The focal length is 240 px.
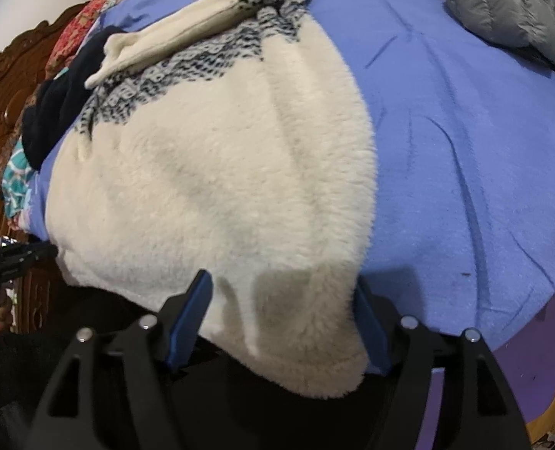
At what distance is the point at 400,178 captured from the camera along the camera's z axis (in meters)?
0.116

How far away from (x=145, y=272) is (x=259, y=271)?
101mm

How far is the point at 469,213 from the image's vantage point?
9.6 cm

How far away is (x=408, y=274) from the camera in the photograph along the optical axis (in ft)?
0.341

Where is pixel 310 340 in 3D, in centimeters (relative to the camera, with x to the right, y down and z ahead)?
(1.6, 5.8, 10.8)

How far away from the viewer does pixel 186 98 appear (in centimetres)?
16.8

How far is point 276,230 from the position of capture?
0.119 m

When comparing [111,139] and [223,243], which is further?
[111,139]

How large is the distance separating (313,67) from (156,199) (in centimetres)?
14.0

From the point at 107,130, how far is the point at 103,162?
0.054 meters

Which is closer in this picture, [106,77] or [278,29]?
[278,29]

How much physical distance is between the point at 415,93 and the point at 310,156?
0.320 feet

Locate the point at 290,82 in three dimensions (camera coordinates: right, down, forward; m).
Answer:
(0.008, -0.093, 0.135)

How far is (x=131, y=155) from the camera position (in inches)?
6.43

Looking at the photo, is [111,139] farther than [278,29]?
Yes

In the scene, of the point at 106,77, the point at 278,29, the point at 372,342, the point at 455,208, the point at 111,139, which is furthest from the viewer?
the point at 106,77

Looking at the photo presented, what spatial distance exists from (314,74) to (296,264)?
11.8cm

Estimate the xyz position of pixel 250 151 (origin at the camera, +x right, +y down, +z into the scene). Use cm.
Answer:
(-1.5, -4.2, 13.1)

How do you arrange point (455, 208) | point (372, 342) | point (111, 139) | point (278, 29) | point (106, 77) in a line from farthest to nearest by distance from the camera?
point (106, 77) > point (111, 139) > point (278, 29) > point (455, 208) > point (372, 342)

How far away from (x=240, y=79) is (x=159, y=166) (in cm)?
9.2

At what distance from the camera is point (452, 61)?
12.0 cm

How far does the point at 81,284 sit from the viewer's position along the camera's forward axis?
0.829ft

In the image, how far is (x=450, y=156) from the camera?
107 millimetres
